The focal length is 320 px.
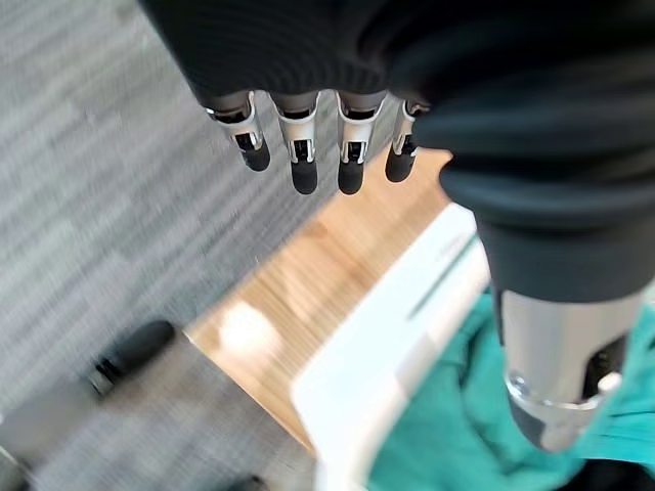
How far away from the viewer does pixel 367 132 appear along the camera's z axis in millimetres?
144

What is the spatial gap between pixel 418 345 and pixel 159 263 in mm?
649

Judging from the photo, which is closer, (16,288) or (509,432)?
(509,432)

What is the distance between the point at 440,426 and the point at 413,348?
79 millimetres

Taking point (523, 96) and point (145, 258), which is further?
point (145, 258)

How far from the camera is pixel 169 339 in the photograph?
624mm

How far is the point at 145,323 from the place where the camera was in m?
0.627

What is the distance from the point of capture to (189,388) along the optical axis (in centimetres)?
62.2

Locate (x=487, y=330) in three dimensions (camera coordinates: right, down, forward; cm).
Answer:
(10.2, 4.5, 21.5)

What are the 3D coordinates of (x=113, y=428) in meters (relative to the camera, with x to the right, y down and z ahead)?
(-0.402, 0.297, 0.574)

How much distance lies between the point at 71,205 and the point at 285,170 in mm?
451

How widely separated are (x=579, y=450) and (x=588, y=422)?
0.586 feet

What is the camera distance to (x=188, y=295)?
2.178 feet

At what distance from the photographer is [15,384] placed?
0.550m

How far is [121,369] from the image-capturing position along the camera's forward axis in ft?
1.912

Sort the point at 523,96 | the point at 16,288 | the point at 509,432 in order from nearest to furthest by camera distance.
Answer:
the point at 523,96 → the point at 509,432 → the point at 16,288

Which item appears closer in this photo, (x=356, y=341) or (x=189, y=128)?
(x=356, y=341)

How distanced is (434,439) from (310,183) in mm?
176

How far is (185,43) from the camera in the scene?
0.063 meters

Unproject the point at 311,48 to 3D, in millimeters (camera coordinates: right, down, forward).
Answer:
(-5, -41, 61)

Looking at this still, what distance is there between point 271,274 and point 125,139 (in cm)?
70.0

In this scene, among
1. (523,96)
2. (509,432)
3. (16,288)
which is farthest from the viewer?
(16,288)

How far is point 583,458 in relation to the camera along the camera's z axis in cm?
20.3
